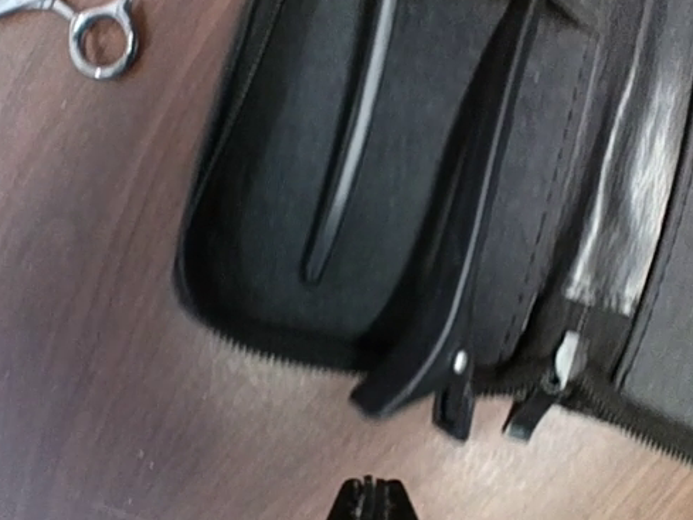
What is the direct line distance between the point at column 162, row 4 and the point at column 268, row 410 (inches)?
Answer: Around 5.5 in, point to point.
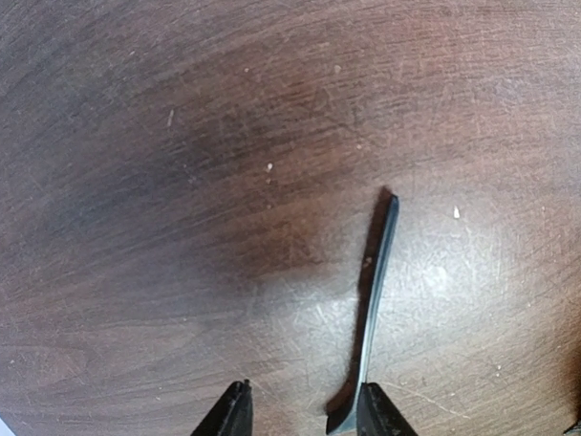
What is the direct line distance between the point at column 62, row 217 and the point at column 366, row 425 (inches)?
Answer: Around 5.4 in, point to point.
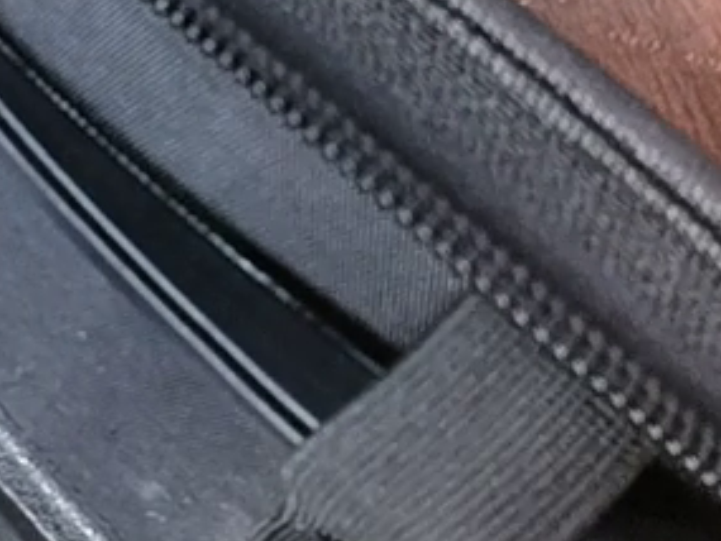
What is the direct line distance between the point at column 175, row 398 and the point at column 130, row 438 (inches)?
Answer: Around 0.5 in, point to point.
